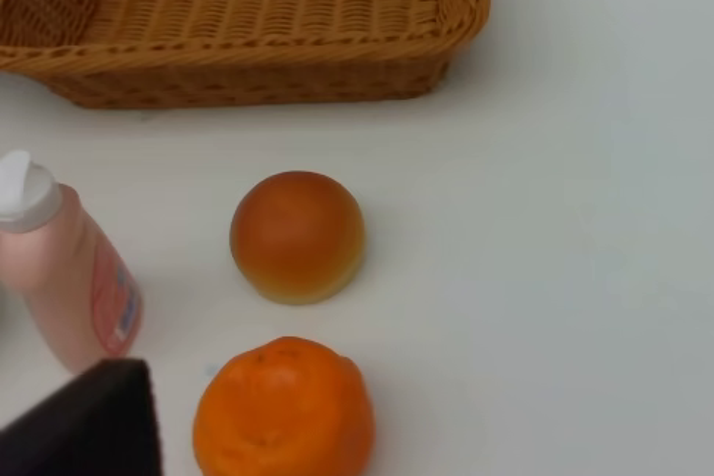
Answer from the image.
Operator: Is the claim 'the pink bottle at (65, 272) is not on the right side of the photo' correct?
Robot: yes
Operator: Going by the picture, should the pink bottle at (65, 272) be shifted right or left to make it less off-centre?
Robot: right
Operator: To open up the sideways distance to the orange at (282, 425), should the arm shift right or left as seen by the wrist camera?
Robot: right
Operator: Which is safer from a crop that removes the bottom part of the photo, the orange at (282, 425) or the peach-coloured fruit at (297, 235)?
Robot: the peach-coloured fruit
